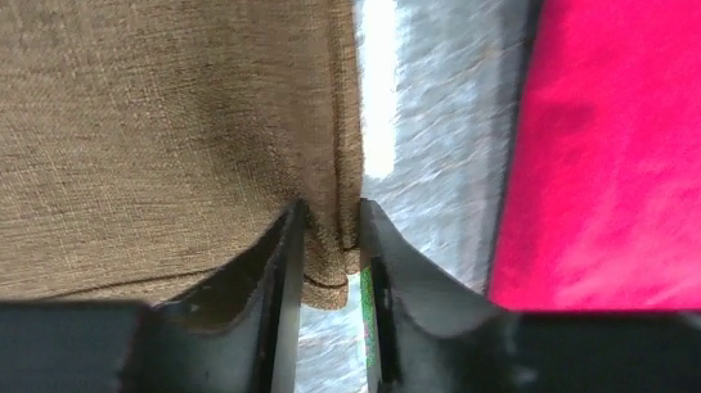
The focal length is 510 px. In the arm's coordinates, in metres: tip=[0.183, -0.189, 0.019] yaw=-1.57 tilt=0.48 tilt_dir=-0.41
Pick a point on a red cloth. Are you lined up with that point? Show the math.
Red cloth: pixel (621, 220)
Going straight down, the gripper lands at: (328, 208)
Gap right in the picture: about 0.088 m
Gap up in the picture: about -0.004 m
Picture right, in the arm's axes = (cos(yaw), sin(yaw)) = (cos(-1.57), sin(-1.57)) = (0.001, -1.000)
Picture up, in the arm's axes = (-sin(yaw), cos(yaw)) = (1.000, 0.001)
Move = gap right * picture right + gap up * picture up = 0.088 * (0.001, -1.000) + (-0.004) * (1.000, 0.001) = (-0.004, -0.088) m
Goal = tip + move = (0.183, -0.189) + (-0.004, -0.088) = (0.179, -0.277) m
Length of the move = sqrt((-0.004)^2 + (-0.088)^2) = 0.088 m
Lined up (within 0.02 m)? 0.088 >= 0.02, so no
